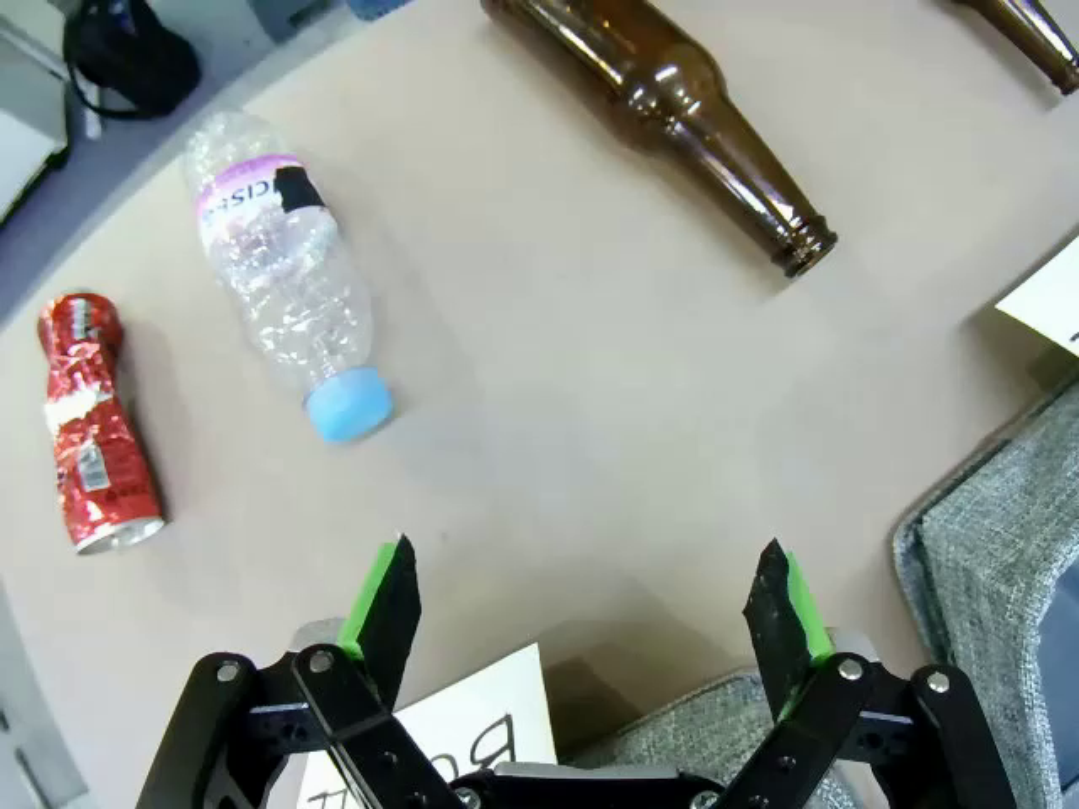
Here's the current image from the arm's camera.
- distance camera the blue cap
(1) 387 millimeters
(2) 1193 millimeters
(3) 221 millimeters
(4) 680 millimeters
- (3) 221 millimeters
- Planning a pinch grasp: is the blue cap narrower than the 20 millimeters finger gap?
(1) Yes
(2) No
- (2) No
- What's the distance from my viewpoint to the crushed red can?
(1) 233 millimeters
(2) 459 millimeters
(3) 166 millimeters
(4) 327 millimeters
- (1) 233 millimeters
- How far does the crushed red can located at x=110, y=506 sit from the blue cap located at x=349, y=403?
(1) 419 millimeters
(2) 240 millimeters
(3) 137 millimeters
- (3) 137 millimeters
